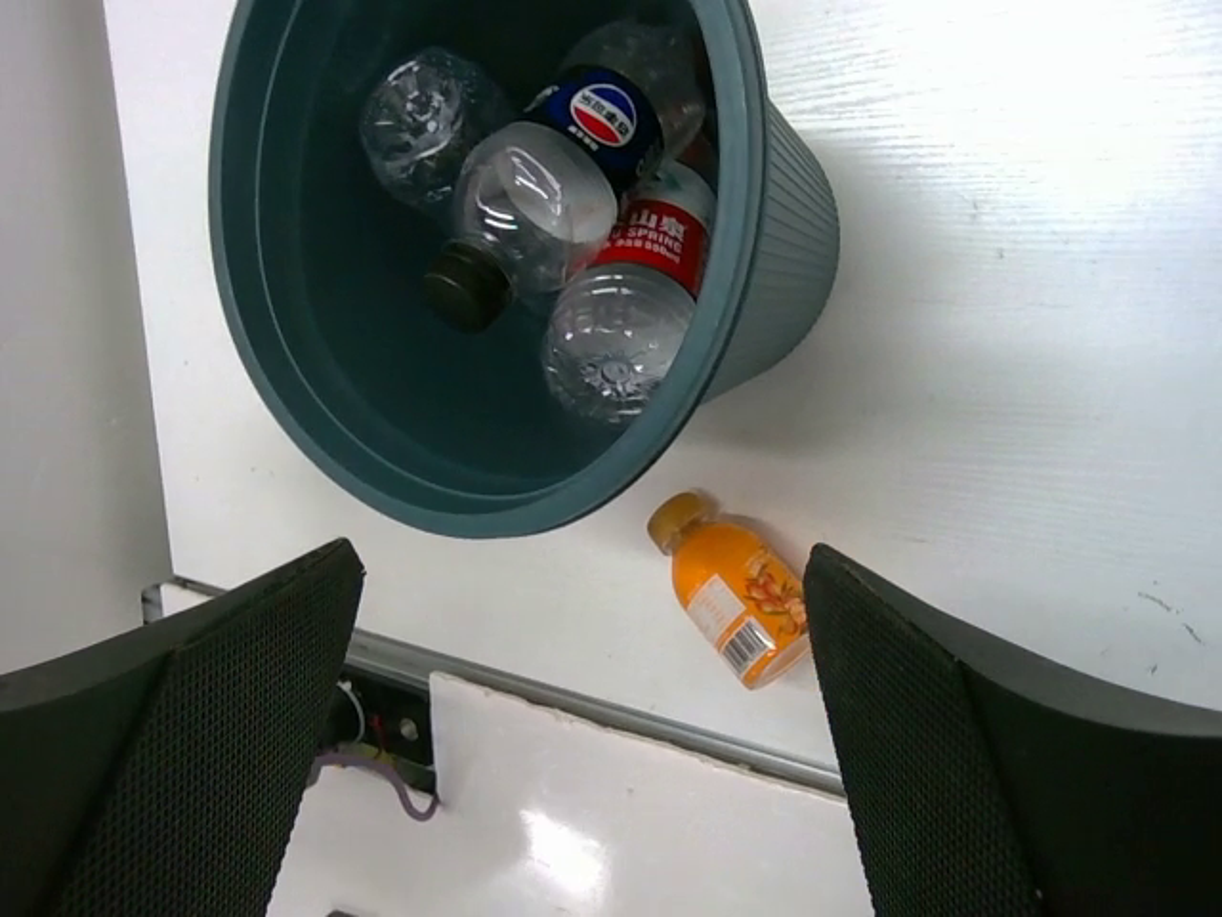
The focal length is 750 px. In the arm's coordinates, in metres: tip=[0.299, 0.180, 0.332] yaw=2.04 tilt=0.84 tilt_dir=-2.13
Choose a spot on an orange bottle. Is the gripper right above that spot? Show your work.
Orange bottle: at (736, 589)
Going straight down, the gripper lands at: (886, 408)
Offset right in the picture ≈ -0.063 m
Offset up in the picture ≈ -0.102 m
Picture right, in the arm's axes = (cos(yaw), sin(yaw)) = (cos(2.04), sin(2.04)) = (-0.452, 0.892)
Picture up, in the arm's axes = (-sin(yaw), cos(yaw)) = (-0.892, -0.452)
Move = offset right × picture right + offset up × picture up = -0.063 × (-0.452, 0.892) + (-0.102) × (-0.892, -0.452) = (0.119, -0.010) m
Target = tip + move = (0.299, 0.180) + (0.119, -0.010) = (0.418, 0.170) m
Length of the move = √(0.119² + (-0.010)²) = 0.119 m
Lined up (within 0.02 m)? 0.119 ≥ 0.02, so no
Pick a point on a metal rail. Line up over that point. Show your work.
Metal rail: at (631, 717)
Going straight down, the gripper lands at: (886, 408)
Offset right in the picture ≈ -0.163 m
Offset up in the picture ≈ -0.239 m
Picture right, in the arm's axes = (cos(yaw), sin(yaw)) = (cos(2.04), sin(2.04)) = (-0.452, 0.892)
Picture up, in the arm's axes = (-sin(yaw), cos(yaw)) = (-0.892, -0.452)
Move = offset right × picture right + offset up × picture up = -0.163 × (-0.452, 0.892) + (-0.239) × (-0.892, -0.452) = (0.287, -0.037) m
Target = tip + move = (0.299, 0.180) + (0.287, -0.037) = (0.586, 0.143) m
Length of the move = √(0.287² + (-0.037)²) = 0.289 m
Lined up before the move (within 0.02 m)? 0.289 ≥ 0.02, so no
